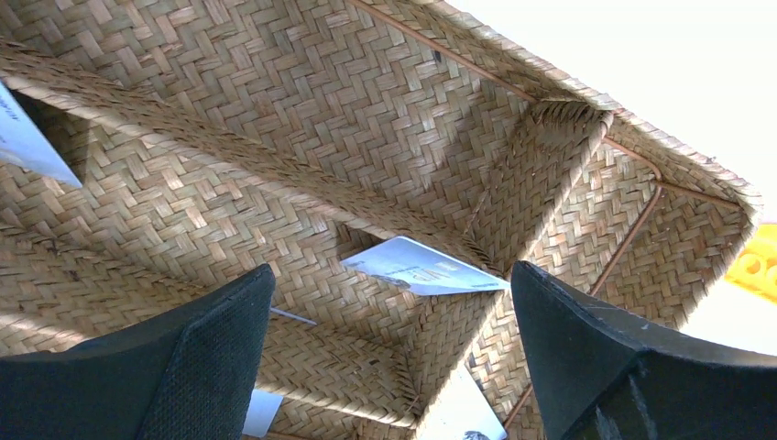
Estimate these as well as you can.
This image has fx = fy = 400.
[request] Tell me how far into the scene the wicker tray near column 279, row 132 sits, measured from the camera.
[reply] About 19.5 centimetres.
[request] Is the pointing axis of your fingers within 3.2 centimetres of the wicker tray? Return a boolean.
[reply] False
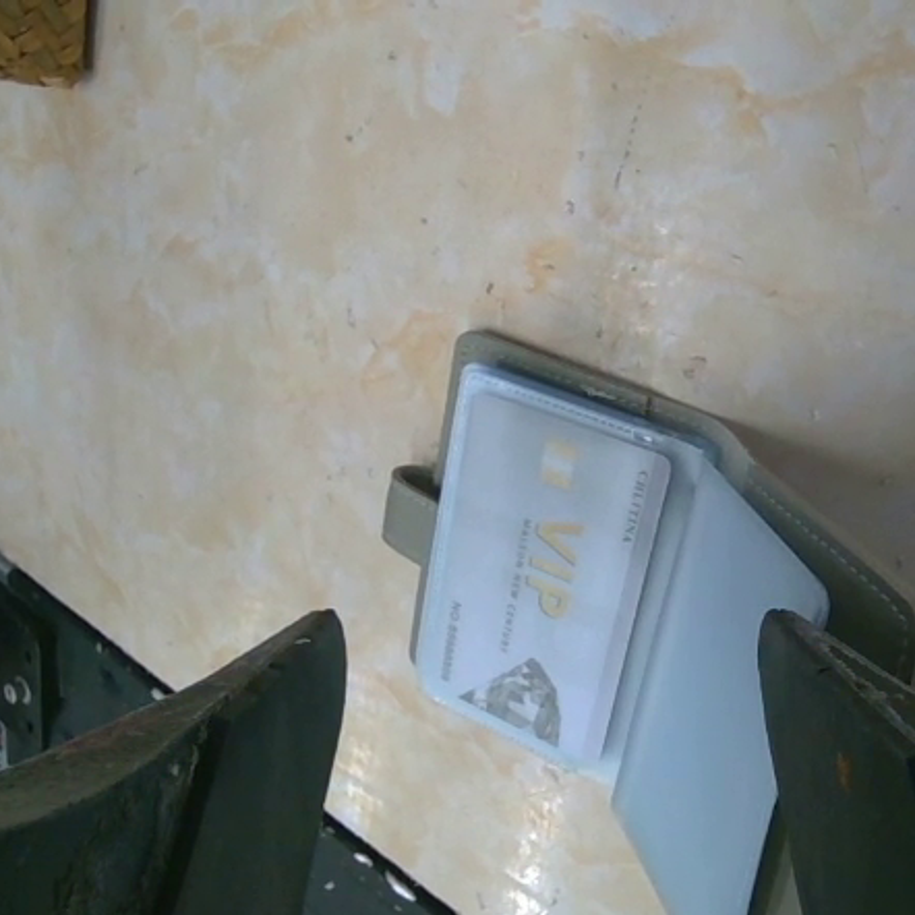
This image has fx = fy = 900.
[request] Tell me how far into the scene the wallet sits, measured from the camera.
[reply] About 14.0 centimetres.
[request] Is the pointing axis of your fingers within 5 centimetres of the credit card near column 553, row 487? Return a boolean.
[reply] True
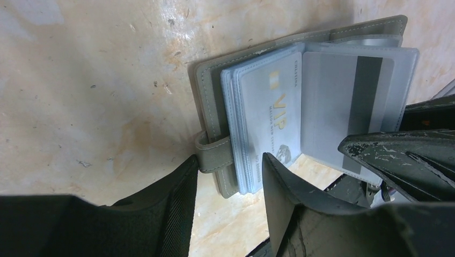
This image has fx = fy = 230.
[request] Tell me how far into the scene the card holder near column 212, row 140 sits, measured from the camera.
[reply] About 14.5 centimetres.
